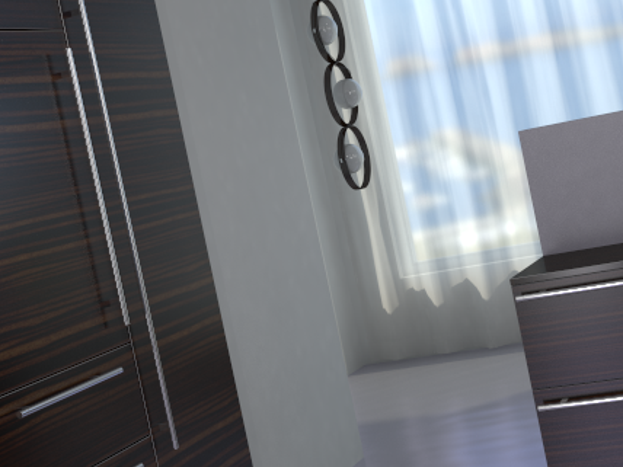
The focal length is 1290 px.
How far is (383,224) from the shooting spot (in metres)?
7.85

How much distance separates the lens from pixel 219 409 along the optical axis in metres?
4.59

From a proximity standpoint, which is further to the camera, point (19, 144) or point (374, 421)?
point (374, 421)

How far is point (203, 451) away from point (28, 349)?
95 centimetres

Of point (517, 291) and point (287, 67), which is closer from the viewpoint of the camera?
point (517, 291)

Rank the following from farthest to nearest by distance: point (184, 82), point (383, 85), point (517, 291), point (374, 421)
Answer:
point (383, 85) > point (374, 421) > point (184, 82) > point (517, 291)

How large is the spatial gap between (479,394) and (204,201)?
2.28 metres

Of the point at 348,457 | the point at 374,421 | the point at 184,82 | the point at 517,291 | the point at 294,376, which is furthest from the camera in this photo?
the point at 374,421

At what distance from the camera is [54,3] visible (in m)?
4.08

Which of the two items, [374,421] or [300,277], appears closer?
[300,277]

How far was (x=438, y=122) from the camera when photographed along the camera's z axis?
7.66 m

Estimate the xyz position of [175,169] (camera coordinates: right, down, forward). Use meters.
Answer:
(-0.47, -0.23, 4.58)

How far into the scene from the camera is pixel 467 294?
776 centimetres

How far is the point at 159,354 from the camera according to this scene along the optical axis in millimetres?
4302

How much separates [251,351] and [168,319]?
682mm

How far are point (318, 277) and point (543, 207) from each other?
1.45 metres

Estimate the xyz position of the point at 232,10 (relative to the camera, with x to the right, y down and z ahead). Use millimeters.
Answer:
(-323, -914, 5314)

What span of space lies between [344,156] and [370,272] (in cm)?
147

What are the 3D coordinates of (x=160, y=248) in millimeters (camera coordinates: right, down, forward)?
(-502, 47, 4412)

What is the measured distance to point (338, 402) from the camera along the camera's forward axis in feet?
18.5

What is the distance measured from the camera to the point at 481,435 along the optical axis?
5.69 m

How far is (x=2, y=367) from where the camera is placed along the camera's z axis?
11.8 ft

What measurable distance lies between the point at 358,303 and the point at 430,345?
537 mm
